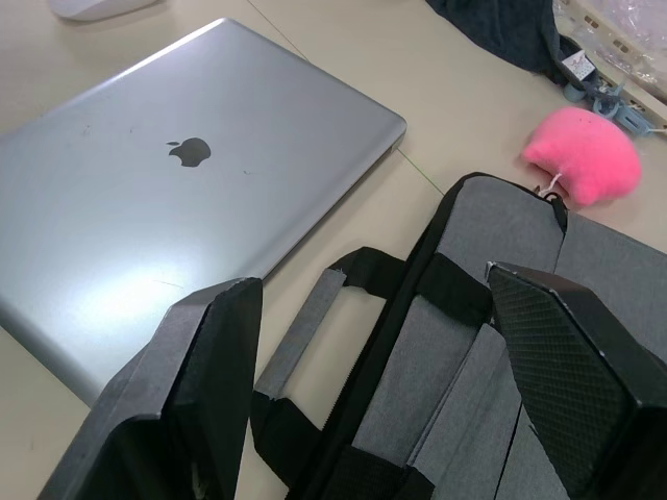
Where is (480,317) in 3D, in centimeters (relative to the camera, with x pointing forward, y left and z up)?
(26.9, -9.7, -4.6)

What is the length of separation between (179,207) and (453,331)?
0.214 metres

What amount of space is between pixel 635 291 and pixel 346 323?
220 millimetres

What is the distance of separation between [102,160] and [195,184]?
0.076m

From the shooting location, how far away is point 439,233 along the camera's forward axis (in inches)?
12.16

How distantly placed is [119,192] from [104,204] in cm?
1.4

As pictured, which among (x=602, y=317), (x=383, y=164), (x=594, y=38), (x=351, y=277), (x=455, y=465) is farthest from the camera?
(x=594, y=38)

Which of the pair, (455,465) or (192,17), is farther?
(192,17)

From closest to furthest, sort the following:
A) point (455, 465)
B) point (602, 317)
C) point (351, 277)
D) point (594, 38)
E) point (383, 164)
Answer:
1. point (602, 317)
2. point (455, 465)
3. point (351, 277)
4. point (383, 164)
5. point (594, 38)

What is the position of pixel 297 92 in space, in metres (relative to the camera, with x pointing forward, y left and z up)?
(0.387, 0.034, 0.147)

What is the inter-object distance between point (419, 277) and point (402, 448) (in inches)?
4.41

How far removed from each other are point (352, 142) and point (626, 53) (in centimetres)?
37.9

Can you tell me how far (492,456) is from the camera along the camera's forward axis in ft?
0.754

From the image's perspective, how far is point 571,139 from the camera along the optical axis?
0.371 m

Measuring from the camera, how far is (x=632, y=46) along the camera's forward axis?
48.0 centimetres

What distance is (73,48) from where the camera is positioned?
1.266 ft

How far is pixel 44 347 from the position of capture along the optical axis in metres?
0.244

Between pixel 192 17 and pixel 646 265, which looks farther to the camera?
pixel 192 17

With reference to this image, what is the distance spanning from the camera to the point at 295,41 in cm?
45.3

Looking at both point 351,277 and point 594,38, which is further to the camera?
point 594,38

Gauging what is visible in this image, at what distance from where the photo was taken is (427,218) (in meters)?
0.353

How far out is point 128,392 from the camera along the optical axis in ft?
0.199

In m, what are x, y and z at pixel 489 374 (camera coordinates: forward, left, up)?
(0.251, -0.096, -0.079)
